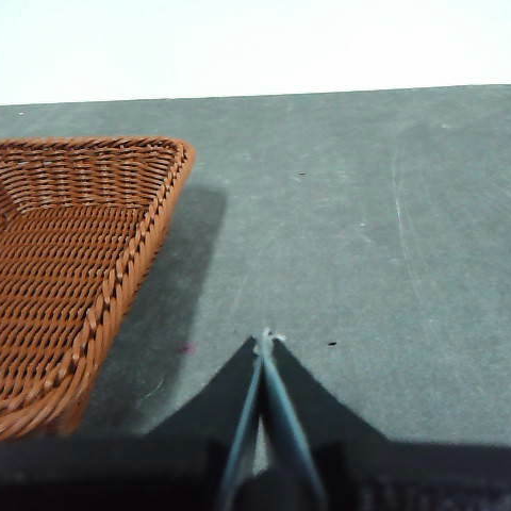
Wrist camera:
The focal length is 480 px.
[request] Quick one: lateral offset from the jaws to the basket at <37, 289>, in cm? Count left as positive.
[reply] 15.3
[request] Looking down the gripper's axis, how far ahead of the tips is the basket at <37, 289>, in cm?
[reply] 17.6
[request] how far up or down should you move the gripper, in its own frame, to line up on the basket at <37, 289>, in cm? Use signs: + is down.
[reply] 6.6
